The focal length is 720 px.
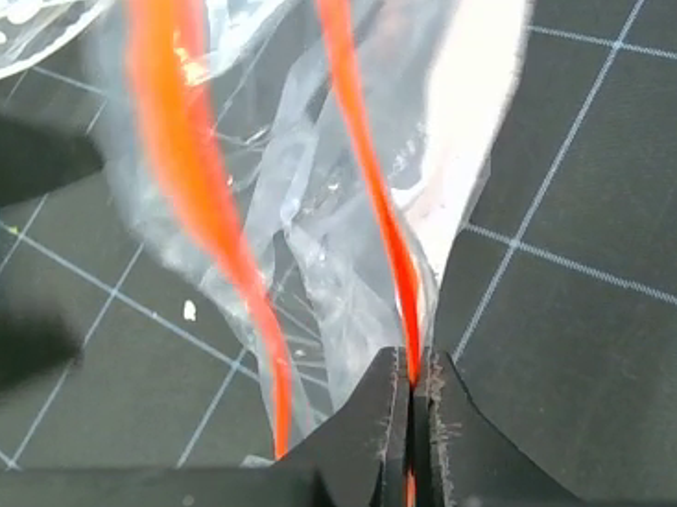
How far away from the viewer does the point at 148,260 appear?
0.42 m

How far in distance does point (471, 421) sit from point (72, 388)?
356 millimetres

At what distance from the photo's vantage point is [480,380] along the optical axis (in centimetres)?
29.8

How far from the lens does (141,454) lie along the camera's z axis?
371 mm

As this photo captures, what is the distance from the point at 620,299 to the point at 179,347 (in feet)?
0.73

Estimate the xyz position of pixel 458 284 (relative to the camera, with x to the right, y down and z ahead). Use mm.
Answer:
(54, 14, 320)

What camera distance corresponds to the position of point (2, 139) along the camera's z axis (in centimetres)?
17.7

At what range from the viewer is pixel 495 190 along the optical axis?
32.9cm

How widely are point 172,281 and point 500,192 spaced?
0.19 metres

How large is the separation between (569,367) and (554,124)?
4.56 inches

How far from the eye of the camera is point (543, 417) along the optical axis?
10.95 inches

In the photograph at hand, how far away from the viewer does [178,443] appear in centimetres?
36.2

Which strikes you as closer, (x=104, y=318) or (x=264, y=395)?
(x=264, y=395)

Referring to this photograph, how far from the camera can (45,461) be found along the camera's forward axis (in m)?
0.40

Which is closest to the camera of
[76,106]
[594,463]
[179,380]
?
[594,463]

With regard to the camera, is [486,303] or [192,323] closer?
[486,303]

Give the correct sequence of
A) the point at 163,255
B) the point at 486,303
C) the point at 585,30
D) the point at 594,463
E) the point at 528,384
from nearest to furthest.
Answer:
the point at 594,463, the point at 528,384, the point at 486,303, the point at 585,30, the point at 163,255

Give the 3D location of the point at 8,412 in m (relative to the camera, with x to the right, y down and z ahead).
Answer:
(-0.187, 0.091, 0.431)

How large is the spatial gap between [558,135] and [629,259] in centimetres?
7.1

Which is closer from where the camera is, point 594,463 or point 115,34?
point 594,463

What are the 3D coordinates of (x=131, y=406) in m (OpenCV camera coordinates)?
(-0.106, 0.080, 0.387)

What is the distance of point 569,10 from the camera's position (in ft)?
1.14
